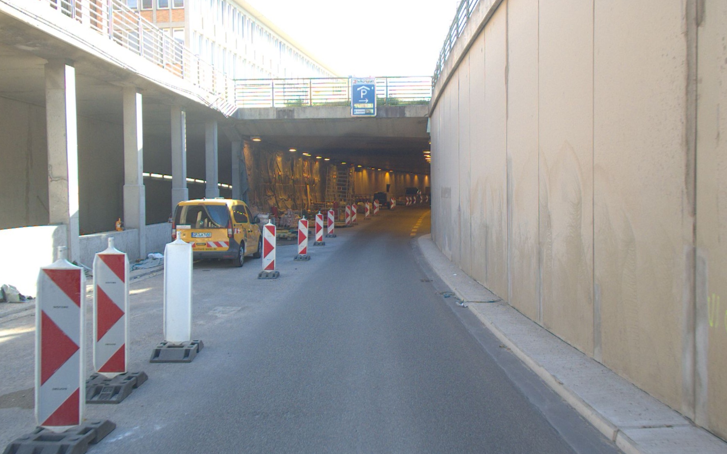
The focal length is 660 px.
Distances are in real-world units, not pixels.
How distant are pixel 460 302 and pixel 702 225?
22.3 feet

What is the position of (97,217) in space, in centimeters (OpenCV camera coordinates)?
(-1077, -38, 2658)

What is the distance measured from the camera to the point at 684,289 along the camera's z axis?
15.9 ft

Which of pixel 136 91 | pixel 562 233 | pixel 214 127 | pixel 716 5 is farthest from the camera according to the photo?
pixel 214 127

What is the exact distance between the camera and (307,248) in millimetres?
24267

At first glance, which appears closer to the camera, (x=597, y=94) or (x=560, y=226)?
(x=597, y=94)

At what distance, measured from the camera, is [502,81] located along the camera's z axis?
35.9 feet

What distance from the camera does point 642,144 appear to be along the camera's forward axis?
18.0 feet

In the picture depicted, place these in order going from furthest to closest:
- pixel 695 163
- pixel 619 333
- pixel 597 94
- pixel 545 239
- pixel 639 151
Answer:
pixel 545 239, pixel 597 94, pixel 619 333, pixel 639 151, pixel 695 163

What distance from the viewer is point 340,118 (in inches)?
1125

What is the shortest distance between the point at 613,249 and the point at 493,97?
6083 mm

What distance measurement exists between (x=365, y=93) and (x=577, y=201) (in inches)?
852

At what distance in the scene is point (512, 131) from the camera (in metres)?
10.2

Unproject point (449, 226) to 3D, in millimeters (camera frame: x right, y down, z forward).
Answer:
(2590, -15, 19777)

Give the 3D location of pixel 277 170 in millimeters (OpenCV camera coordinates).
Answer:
(-5087, -3187, 38748)

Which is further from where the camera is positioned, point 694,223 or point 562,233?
point 562,233

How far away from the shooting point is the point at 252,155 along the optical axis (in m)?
32.8

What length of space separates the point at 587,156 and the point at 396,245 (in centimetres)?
1888

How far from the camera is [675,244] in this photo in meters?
4.99

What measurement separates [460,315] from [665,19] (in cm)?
586

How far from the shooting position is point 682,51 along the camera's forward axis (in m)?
4.82

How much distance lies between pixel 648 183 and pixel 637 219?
0.37 metres

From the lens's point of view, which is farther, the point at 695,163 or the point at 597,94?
the point at 597,94
